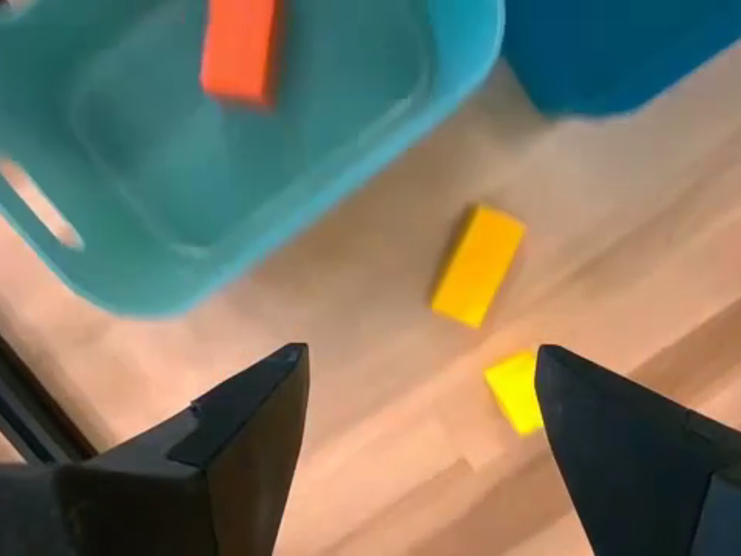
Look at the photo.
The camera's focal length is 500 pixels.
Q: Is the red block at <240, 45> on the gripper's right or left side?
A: left
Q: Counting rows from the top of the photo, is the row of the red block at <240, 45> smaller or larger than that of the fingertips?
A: smaller
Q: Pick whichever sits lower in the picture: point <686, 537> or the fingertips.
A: point <686, 537>
